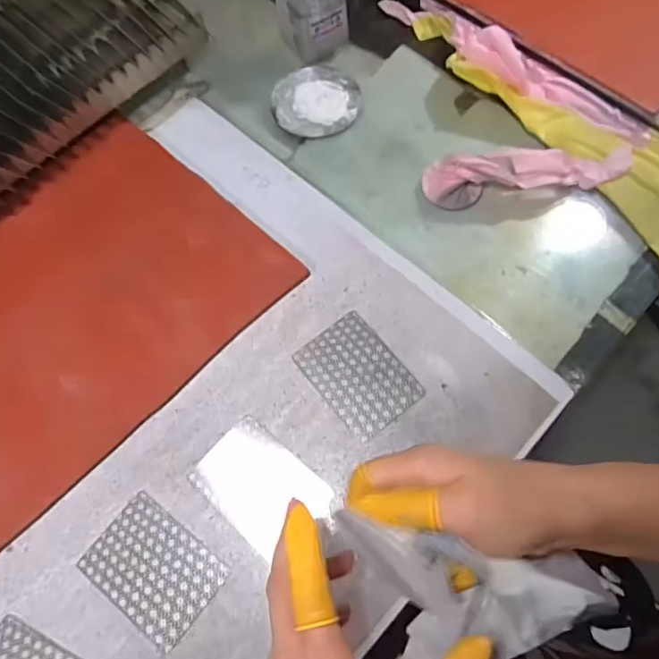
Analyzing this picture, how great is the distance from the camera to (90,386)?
40.4cm

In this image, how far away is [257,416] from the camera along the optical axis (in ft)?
1.296

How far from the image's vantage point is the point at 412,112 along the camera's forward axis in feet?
1.660

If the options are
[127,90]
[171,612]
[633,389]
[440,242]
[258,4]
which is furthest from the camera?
[633,389]

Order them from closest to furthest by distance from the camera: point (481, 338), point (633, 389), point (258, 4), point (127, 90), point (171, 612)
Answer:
point (171, 612)
point (481, 338)
point (127, 90)
point (258, 4)
point (633, 389)

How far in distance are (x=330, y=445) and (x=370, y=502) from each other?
129 mm

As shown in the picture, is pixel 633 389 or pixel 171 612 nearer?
pixel 171 612

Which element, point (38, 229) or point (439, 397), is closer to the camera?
point (439, 397)

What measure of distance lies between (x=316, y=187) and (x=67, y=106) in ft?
0.726

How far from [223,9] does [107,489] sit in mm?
490

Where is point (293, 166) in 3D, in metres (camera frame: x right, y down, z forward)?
(-0.031, -0.145, 0.482)

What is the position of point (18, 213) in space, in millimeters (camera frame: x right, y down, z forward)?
(-265, -99, 468)

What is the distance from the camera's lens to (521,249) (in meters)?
0.442

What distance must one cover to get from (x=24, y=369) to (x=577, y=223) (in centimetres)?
45.8

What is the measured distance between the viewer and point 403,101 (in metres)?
0.511

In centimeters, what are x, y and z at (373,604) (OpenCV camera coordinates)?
(2.9, 17.8, 33.7)

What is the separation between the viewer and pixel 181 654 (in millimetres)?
336

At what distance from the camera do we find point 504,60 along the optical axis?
1.557 feet

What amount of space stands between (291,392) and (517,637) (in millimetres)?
214

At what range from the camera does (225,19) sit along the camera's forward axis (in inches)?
22.31

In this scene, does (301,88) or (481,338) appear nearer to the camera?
(481,338)

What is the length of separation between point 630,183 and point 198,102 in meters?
0.397

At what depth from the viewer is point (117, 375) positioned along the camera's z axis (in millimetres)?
406
